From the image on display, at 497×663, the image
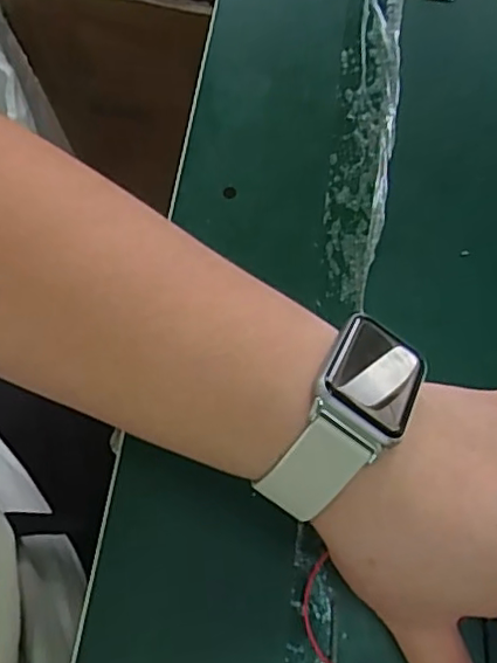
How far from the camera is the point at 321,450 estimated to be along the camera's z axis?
206 millimetres

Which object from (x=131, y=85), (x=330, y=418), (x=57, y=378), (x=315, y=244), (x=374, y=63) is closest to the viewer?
(x=330, y=418)

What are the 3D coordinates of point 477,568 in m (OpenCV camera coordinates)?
(0.070, 0.073, 0.209)

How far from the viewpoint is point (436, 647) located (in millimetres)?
236

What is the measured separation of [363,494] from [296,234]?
14.6cm

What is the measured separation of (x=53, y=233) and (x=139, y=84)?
56.5 cm

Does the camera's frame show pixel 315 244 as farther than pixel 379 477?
Yes

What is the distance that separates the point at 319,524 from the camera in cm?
21.7

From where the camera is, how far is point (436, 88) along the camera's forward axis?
1.118ft

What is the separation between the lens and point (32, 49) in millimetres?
706

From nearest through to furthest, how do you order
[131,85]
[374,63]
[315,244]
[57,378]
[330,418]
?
[330,418]
[57,378]
[315,244]
[374,63]
[131,85]

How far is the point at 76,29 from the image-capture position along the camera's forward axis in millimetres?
661

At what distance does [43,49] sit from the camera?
70.0 cm

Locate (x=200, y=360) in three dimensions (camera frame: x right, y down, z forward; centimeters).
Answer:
(-1.5, 0.9, 21.0)

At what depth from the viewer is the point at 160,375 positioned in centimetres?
21.4

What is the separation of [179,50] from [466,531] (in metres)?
0.581

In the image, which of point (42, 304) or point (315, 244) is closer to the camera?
point (42, 304)

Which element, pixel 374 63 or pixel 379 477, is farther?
pixel 374 63

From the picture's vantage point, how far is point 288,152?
1.095ft

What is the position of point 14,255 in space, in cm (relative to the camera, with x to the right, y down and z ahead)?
(-7.5, -2.4, 21.6)

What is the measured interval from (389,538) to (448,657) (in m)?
0.064

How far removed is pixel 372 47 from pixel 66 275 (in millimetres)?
229
